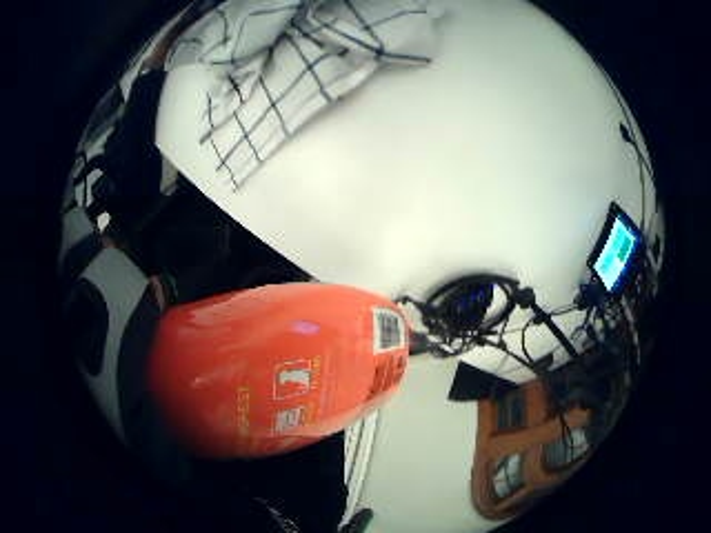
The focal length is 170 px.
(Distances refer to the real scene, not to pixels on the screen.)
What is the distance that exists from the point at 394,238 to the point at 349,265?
0.262 feet

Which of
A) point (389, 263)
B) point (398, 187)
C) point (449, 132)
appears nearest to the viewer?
point (449, 132)

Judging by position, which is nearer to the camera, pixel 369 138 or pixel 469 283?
pixel 369 138

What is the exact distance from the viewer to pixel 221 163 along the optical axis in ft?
0.592

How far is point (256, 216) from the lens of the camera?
228 millimetres

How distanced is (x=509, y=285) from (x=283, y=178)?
33.6 centimetres

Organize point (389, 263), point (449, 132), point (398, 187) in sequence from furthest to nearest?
point (389, 263), point (398, 187), point (449, 132)

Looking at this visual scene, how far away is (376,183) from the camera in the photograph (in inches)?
6.76

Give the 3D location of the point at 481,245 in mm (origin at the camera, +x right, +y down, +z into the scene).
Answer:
(152, -13, 190)

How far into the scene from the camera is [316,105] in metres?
0.129

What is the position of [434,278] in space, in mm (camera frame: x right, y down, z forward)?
(107, 34, 239)

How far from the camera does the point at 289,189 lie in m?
0.194

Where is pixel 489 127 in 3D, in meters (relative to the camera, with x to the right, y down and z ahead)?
(0.121, -0.121, 0.110)

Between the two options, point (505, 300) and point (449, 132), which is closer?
point (449, 132)

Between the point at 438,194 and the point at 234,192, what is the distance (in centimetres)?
27.5

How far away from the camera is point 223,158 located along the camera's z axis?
17.6 centimetres

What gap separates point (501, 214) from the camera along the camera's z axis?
16.1cm

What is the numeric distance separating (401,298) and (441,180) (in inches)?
7.68

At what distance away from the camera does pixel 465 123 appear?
0.377 feet

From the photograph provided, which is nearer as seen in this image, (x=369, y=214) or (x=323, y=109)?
(x=323, y=109)

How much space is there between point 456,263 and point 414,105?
19.3 cm

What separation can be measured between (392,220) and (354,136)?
10.0 cm

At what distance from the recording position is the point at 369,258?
0.238 meters
